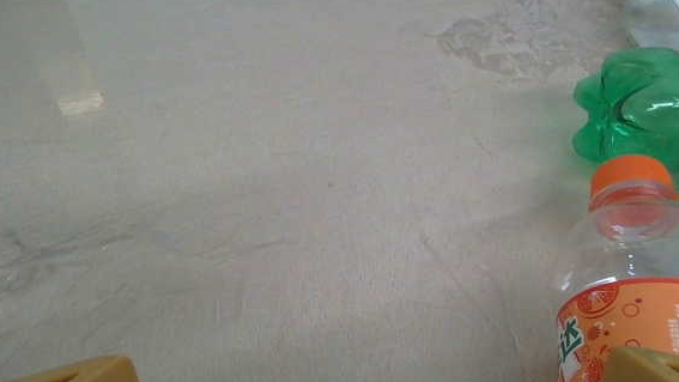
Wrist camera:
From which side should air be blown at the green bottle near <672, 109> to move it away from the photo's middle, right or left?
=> left
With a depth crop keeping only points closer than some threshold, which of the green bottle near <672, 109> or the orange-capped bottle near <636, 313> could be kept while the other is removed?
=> the orange-capped bottle
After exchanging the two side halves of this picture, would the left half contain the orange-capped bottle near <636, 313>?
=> yes
